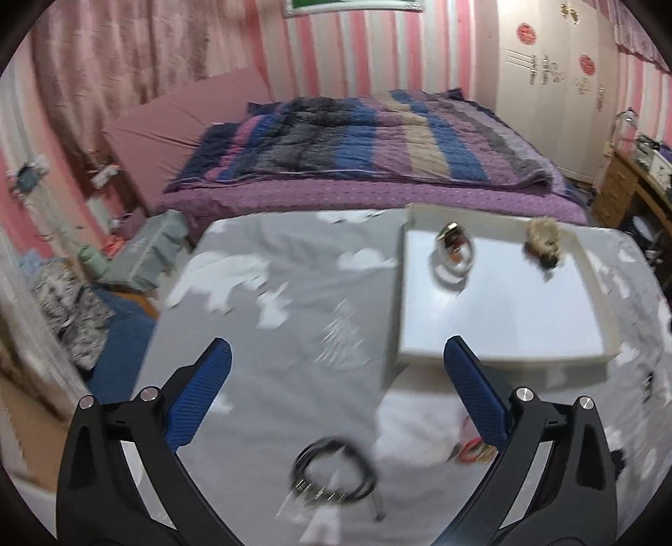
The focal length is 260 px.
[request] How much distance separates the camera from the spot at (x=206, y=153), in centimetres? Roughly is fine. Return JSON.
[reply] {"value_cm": 128}
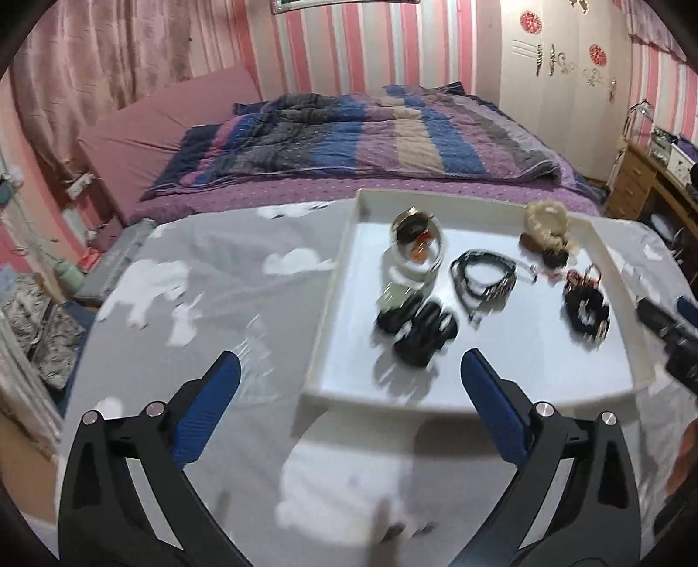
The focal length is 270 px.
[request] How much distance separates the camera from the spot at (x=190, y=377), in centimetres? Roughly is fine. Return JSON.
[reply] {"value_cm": 20}
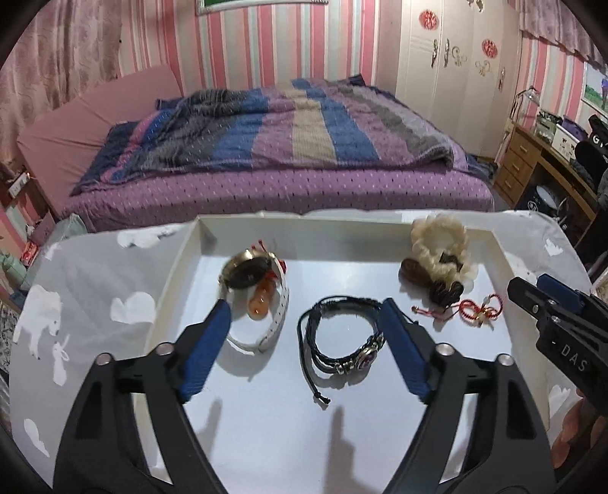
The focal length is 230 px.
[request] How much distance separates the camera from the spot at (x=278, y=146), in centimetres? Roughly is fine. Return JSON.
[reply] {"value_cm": 87}
